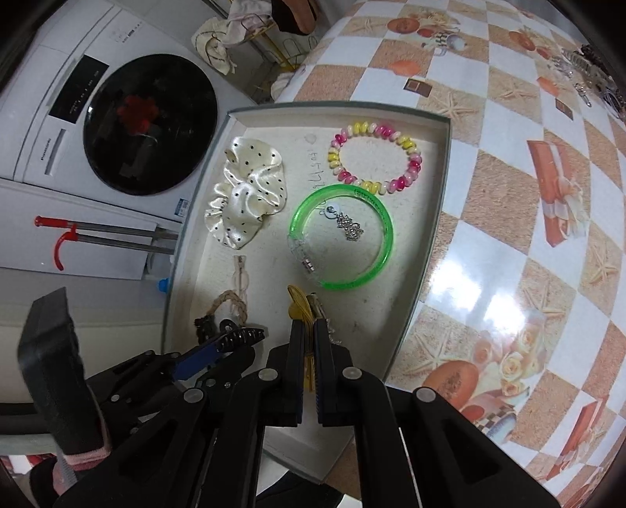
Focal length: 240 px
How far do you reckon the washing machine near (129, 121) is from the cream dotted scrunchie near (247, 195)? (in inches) 26.8 inches
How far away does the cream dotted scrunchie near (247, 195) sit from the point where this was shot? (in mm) 171 millimeters
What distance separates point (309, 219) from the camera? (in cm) 18.9 centimeters
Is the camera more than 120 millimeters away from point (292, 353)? no
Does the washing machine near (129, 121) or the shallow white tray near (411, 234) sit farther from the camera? the washing machine
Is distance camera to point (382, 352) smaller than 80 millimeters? no
